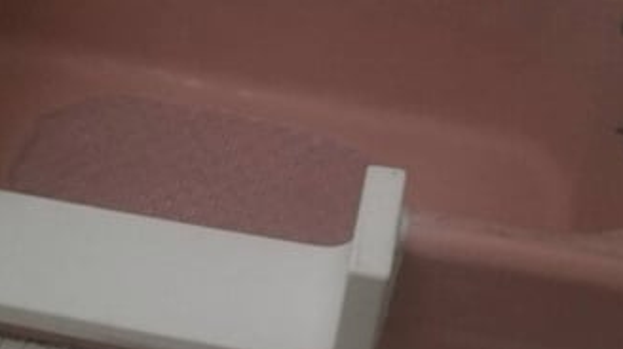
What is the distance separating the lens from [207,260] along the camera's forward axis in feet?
4.01

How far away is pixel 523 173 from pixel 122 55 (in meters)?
0.78

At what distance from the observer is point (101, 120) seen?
5.55 ft

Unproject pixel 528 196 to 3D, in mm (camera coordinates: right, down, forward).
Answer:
(379, 39, 1632)

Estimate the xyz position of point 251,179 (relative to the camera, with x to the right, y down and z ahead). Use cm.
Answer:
(-11, 1, 162)

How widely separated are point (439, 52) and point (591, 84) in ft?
0.86

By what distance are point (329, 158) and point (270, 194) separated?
0.14 meters

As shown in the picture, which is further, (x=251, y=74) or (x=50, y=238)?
(x=251, y=74)

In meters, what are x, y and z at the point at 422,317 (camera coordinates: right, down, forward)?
(0.15, 0.19, 1.24)

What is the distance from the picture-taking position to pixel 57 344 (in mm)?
1407

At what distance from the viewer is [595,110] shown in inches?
61.5

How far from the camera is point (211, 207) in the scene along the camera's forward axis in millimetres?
1575

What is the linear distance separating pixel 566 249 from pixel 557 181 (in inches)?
20.9

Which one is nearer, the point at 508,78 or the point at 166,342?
the point at 166,342

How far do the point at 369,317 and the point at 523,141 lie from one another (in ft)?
2.34

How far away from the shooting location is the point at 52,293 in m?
1.18

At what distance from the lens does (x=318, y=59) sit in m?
1.70

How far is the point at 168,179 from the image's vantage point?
1608mm

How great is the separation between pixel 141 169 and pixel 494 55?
2.14ft

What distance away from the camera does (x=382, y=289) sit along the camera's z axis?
3.49 feet

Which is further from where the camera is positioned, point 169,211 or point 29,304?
point 169,211
